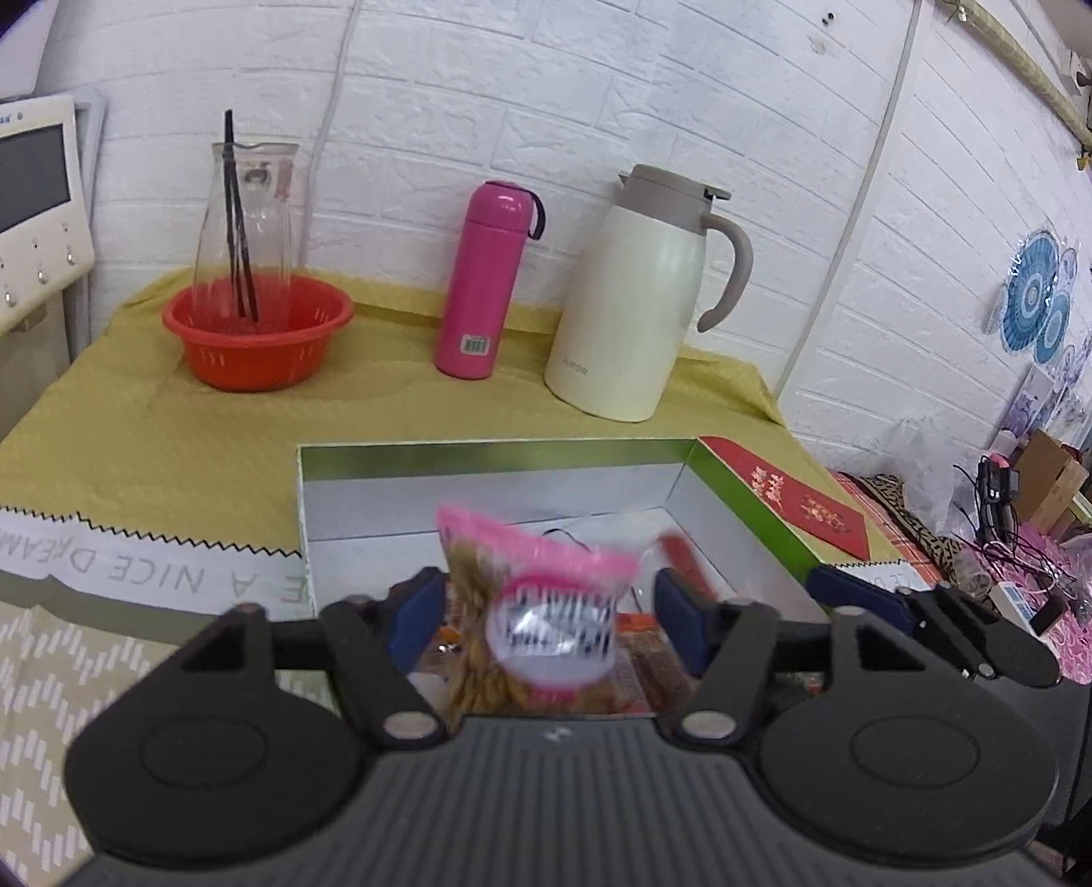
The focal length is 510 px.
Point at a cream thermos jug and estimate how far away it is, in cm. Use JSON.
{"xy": [631, 297], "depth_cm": 47.2}
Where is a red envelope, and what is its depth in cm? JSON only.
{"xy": [802, 506], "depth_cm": 48.7}
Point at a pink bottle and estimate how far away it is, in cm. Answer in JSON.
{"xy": [502, 207], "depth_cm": 43.0}
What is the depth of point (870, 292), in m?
0.660
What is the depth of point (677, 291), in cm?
47.1
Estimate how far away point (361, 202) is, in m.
0.454
